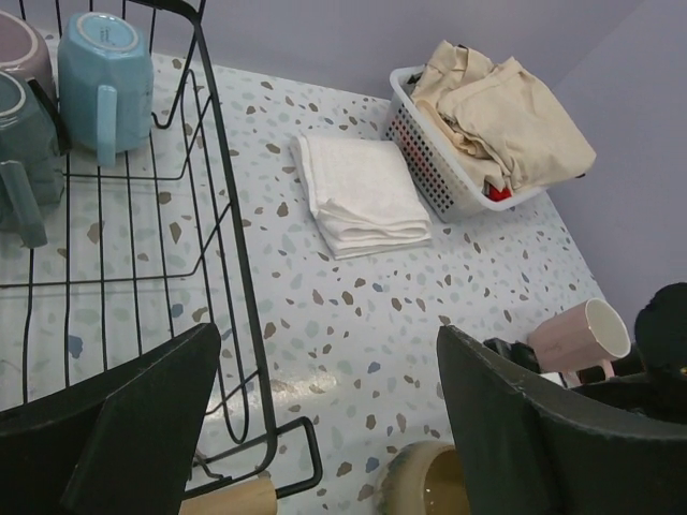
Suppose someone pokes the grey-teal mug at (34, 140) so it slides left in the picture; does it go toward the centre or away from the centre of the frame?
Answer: away from the centre
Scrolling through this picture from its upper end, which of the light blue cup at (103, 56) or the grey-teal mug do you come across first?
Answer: the light blue cup
